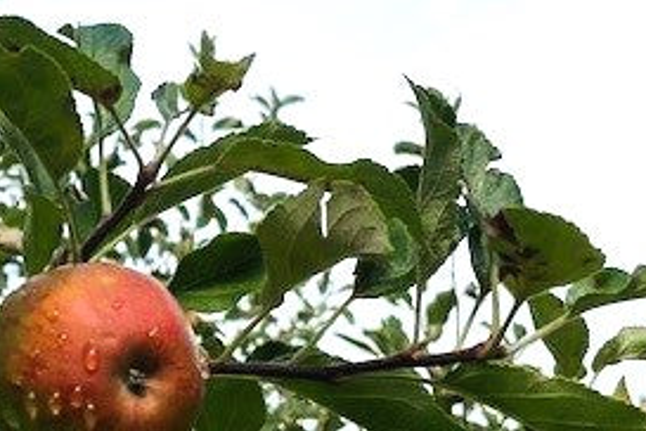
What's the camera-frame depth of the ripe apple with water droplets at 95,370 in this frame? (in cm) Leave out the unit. 78.1
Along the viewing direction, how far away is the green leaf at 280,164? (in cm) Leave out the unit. 79.3
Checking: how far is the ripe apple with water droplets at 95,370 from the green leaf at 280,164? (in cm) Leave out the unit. 9.9
